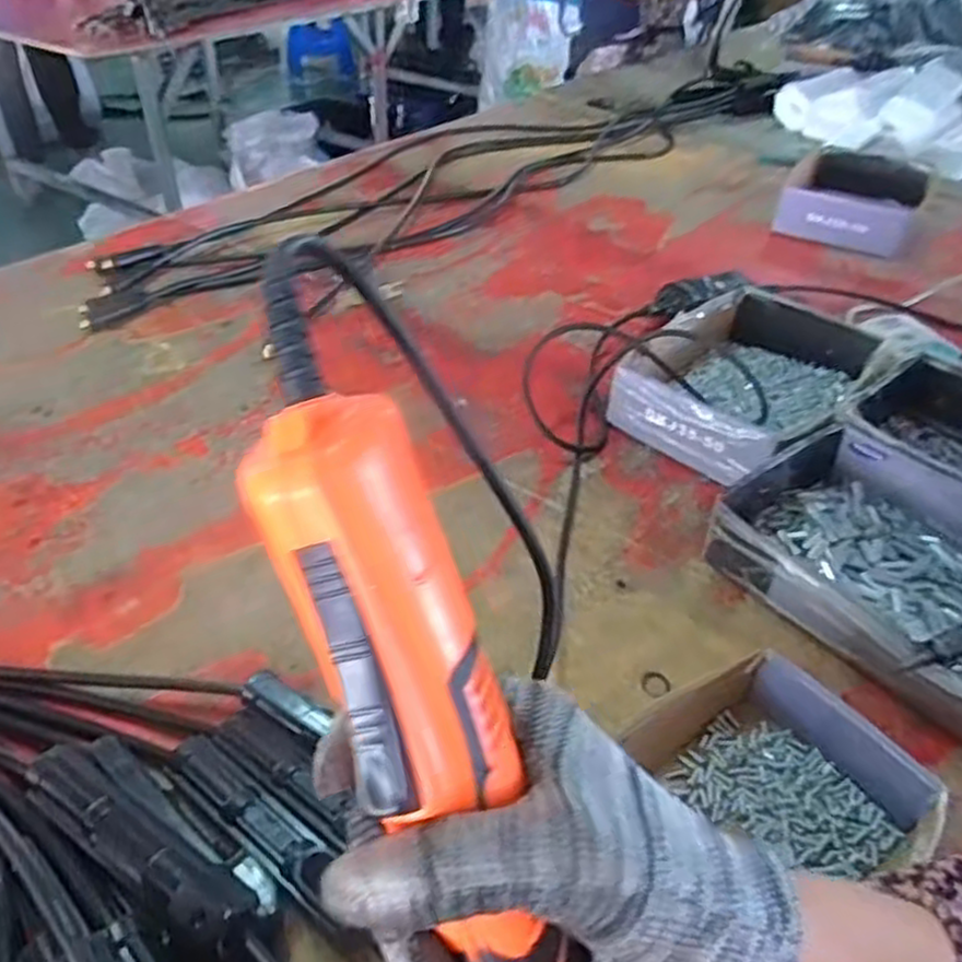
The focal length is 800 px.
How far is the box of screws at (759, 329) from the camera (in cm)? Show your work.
Edge pixels: (606, 414), (880, 339)
Real size: about 28.5 cm
Size in pixels = sqrt((880 - 606)^2 + (414 - 339)^2) = 284 px
Depth = focal length * real size / size in pixels = 800 * 28.5 / 284 = 80.3 cm
